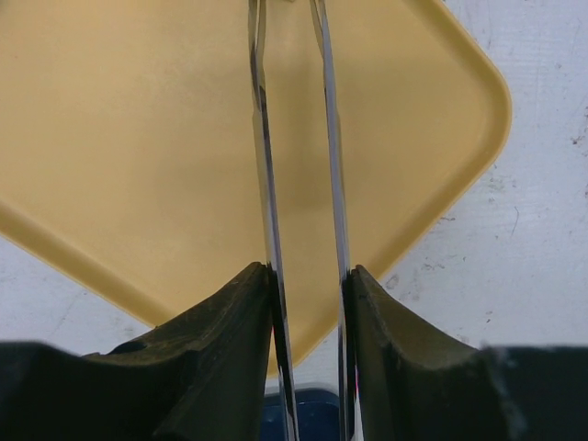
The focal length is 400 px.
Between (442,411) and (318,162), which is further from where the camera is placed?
(318,162)

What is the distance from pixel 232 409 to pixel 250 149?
14.6 cm

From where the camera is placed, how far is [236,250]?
0.736 feet

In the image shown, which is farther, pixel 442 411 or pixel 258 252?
pixel 258 252

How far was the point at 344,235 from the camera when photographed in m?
0.222

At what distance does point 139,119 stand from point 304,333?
0.150 metres

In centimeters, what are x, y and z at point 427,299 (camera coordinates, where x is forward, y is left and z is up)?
(24.6, -8.5, -5.0)

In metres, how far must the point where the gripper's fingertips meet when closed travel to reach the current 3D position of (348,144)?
0.088

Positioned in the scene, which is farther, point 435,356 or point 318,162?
point 318,162

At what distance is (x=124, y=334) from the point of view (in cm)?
23.7

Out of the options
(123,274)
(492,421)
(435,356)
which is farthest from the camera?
(123,274)

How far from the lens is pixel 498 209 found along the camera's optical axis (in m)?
0.230

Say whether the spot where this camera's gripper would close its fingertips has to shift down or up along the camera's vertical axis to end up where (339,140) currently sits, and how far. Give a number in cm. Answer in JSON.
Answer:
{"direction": "up", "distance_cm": 6.1}

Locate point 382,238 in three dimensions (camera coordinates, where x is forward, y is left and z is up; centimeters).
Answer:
(22.7, -5.2, -1.0)

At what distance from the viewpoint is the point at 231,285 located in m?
0.118

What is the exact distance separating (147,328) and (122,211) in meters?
0.072

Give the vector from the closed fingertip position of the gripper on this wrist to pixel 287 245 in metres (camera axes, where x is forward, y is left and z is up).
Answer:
(0.075, 0.009, 0.005)

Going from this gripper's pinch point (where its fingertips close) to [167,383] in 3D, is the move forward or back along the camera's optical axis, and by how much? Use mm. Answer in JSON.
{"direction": "back", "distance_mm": 97}

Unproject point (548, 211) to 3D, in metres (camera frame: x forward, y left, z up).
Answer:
(0.233, -0.157, 0.005)

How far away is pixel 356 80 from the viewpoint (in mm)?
201

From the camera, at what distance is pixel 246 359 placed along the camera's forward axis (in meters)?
0.098

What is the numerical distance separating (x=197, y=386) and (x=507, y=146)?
21.9 cm

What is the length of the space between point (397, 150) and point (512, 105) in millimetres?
70

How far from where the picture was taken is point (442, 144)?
8.38 inches

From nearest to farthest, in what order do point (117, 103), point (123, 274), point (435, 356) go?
1. point (435, 356)
2. point (117, 103)
3. point (123, 274)

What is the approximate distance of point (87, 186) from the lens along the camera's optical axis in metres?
0.209

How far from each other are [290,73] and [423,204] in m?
0.102
